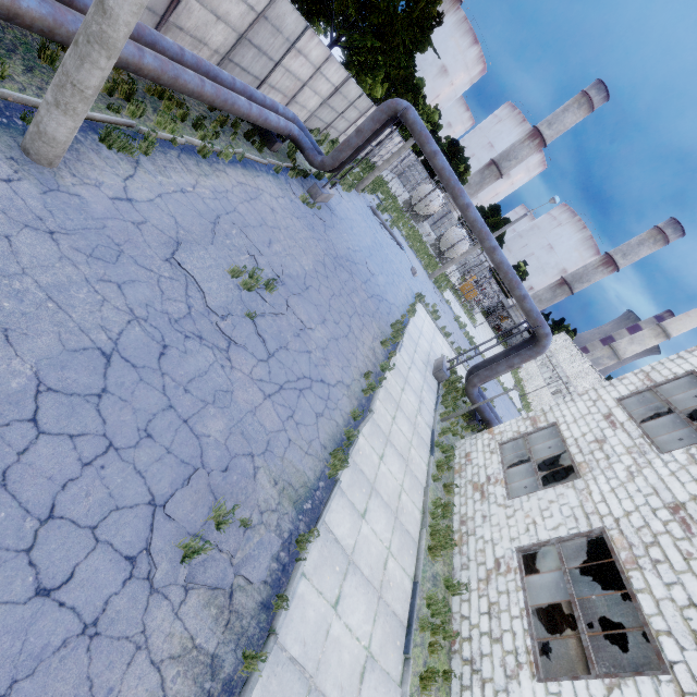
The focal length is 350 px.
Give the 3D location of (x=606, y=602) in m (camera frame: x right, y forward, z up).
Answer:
(11.01, 14.89, -10.87)

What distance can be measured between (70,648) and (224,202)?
939 cm

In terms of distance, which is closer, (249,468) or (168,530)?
(168,530)

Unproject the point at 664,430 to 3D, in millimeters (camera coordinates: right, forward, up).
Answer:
(10851, 11953, -2820)

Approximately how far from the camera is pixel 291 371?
8.23 meters

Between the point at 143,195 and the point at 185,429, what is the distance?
5089 mm

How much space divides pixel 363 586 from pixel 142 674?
4.07m

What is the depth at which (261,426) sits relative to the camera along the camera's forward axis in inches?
263

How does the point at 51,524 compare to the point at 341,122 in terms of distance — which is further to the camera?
the point at 341,122

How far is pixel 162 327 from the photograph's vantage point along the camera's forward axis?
600 centimetres

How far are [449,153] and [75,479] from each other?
57500 millimetres

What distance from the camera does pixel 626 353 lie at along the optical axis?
1960 inches

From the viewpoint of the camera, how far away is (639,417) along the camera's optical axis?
1203 cm

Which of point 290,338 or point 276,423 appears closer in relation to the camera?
point 276,423

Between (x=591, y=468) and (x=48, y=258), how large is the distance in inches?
503

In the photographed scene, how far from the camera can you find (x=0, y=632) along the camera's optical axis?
307 cm

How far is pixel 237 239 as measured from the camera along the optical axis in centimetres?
910

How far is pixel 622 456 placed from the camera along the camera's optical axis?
9.30 meters

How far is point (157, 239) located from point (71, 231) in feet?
5.10

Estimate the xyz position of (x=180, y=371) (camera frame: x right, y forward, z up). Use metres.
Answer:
(-2.82, 5.83, -0.39)

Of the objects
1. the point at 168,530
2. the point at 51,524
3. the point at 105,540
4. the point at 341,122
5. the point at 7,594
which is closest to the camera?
the point at 7,594

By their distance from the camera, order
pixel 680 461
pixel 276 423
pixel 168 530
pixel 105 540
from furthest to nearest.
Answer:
pixel 680 461 → pixel 276 423 → pixel 168 530 → pixel 105 540

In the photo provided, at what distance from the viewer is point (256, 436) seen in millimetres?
6445
